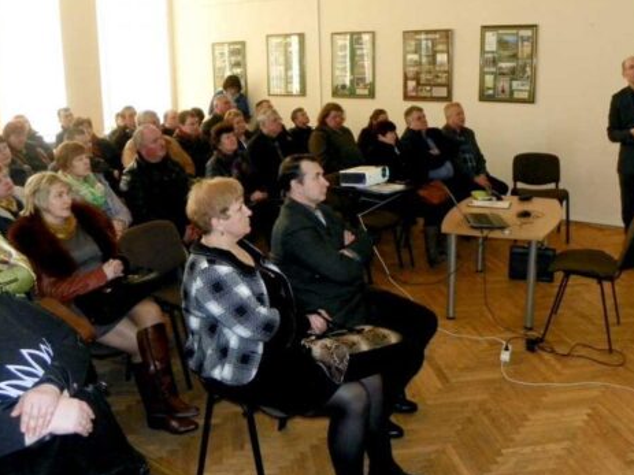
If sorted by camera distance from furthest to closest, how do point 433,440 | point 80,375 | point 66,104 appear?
point 66,104 → point 433,440 → point 80,375

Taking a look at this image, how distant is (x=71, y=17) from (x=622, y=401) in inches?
295

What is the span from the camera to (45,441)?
1.85 metres

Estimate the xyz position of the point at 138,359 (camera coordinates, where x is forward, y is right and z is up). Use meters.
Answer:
(3.42, -0.85, -0.58)

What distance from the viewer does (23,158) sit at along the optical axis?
20.0ft

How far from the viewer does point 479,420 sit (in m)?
3.38

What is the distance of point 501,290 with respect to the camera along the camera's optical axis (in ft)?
17.1

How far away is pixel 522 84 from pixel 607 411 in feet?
15.1

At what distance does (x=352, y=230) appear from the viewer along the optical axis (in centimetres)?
346

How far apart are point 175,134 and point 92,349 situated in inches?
158

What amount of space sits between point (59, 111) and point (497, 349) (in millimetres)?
5741

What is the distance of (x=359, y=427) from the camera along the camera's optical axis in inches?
99.3

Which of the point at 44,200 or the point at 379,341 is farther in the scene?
the point at 44,200

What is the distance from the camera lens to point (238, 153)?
6.01m

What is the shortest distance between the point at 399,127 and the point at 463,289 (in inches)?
139

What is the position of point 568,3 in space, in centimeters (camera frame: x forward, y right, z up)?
(684, 243, 226)

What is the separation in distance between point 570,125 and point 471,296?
113 inches

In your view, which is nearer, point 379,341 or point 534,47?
point 379,341

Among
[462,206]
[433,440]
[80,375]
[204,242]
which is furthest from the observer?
[462,206]

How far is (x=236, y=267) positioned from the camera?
2.49 meters

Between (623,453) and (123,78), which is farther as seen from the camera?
(123,78)

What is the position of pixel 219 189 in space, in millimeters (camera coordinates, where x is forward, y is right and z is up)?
(2627, -358, 177)

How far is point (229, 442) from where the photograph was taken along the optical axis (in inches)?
128
